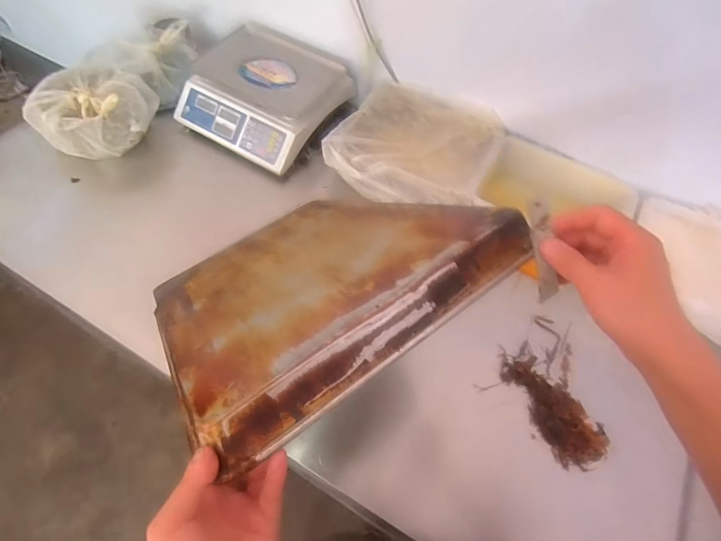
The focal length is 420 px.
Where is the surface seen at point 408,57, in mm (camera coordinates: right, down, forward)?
(116, -509, 1011)

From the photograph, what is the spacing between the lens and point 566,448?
0.737 meters

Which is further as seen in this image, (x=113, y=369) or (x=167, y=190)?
(x=113, y=369)

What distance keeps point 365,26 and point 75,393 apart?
1547 mm

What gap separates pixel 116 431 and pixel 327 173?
4.125 ft

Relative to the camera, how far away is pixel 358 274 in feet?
1.467

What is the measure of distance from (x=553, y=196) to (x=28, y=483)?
182.7cm

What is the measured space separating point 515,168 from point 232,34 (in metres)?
0.838

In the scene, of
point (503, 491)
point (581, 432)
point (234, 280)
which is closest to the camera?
point (234, 280)

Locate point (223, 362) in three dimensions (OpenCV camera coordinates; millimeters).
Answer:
(-126, 85, 392)

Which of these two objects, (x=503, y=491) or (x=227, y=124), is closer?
(x=503, y=491)

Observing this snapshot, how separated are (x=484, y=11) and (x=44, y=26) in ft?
6.617

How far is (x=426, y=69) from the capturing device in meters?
1.017

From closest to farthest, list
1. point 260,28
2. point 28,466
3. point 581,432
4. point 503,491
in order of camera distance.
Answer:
point 581,432
point 503,491
point 260,28
point 28,466

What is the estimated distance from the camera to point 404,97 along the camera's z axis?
1.031 meters

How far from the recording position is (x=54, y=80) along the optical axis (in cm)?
97.8

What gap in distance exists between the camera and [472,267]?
411mm

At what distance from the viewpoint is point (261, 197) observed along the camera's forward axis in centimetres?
105.4

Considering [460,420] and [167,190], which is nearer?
[460,420]

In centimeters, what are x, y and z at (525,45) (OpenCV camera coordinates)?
(35.2, -48.1, 90.4)

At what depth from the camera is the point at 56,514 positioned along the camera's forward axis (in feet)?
4.544

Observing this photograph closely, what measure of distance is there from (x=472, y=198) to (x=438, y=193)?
74mm

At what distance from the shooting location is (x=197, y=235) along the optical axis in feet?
3.554
